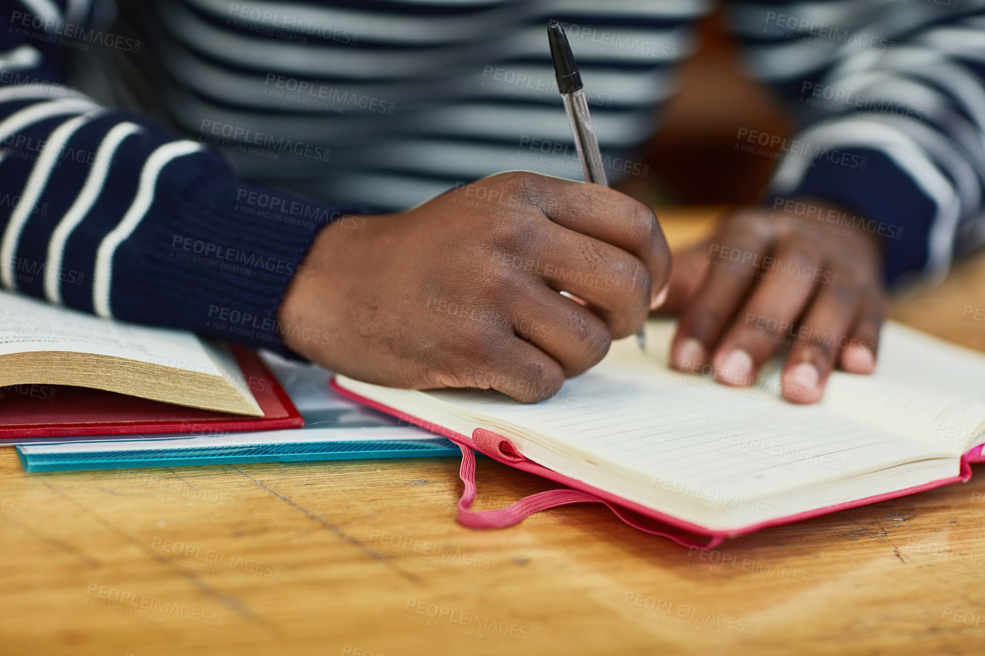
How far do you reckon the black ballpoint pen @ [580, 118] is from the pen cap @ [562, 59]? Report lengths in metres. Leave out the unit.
0.023
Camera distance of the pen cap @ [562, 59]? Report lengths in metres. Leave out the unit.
0.392
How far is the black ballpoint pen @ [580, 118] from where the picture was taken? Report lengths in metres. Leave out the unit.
0.402
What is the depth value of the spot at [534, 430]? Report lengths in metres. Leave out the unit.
0.351
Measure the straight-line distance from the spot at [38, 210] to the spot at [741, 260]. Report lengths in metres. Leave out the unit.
0.295
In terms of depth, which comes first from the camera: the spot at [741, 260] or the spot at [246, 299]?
spot at [246, 299]
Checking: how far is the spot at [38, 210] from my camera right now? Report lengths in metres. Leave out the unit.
0.415
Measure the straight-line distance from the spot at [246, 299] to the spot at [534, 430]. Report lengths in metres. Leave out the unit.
0.128
